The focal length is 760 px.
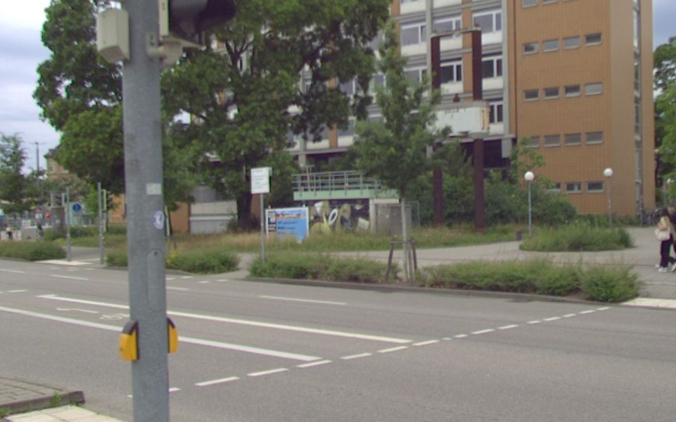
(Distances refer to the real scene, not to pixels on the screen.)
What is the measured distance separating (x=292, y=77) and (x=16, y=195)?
1696 cm

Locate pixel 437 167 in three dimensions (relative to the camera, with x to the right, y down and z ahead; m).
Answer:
(2.56, -1.09, 19.39)

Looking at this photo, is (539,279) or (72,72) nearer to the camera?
(539,279)

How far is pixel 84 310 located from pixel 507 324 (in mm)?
9145

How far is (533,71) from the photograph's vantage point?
5941 cm

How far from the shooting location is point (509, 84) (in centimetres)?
6041

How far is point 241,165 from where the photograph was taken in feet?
135

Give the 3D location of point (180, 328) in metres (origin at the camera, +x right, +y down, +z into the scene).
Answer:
(-2.66, 1.94, 12.90)

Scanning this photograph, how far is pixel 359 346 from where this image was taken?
10.4 meters

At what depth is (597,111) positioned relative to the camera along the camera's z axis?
185 feet

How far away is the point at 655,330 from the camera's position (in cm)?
1162

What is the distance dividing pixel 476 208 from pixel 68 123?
23995 mm

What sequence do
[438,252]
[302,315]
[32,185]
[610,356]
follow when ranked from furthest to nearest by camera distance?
[32,185] > [438,252] > [302,315] > [610,356]

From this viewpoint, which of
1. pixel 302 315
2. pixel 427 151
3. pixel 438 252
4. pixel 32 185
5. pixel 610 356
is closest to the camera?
pixel 610 356

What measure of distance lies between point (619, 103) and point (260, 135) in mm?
31460

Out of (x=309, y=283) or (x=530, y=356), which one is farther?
(x=309, y=283)

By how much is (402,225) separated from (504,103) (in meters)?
43.4

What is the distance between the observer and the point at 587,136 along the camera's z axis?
57058mm

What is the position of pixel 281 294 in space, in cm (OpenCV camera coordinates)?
(-146, 213, 2000)

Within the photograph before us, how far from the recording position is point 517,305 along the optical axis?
16.1 m

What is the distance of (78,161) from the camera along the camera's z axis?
4208cm

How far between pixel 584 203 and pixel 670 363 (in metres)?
50.7
